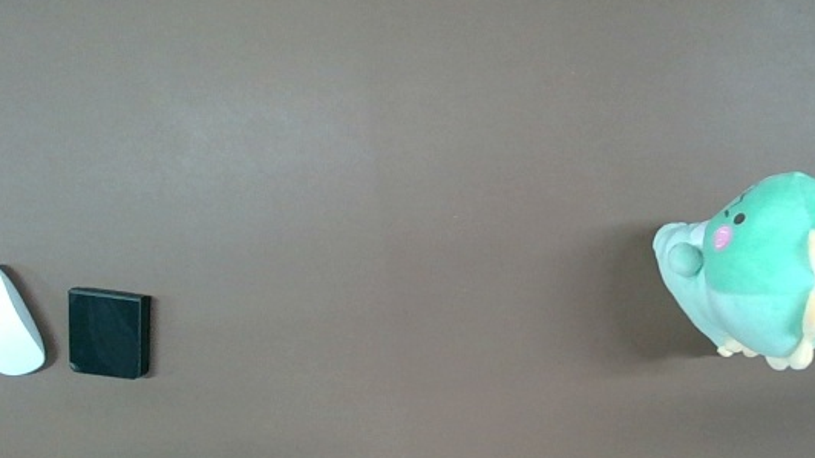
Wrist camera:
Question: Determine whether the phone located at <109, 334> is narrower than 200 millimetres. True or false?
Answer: true

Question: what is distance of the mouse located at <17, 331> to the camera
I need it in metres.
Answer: ~0.584 metres

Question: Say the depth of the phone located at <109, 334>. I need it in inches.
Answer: ~22.7 inches

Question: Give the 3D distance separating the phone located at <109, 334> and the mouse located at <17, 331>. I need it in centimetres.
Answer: ~9.7 centimetres

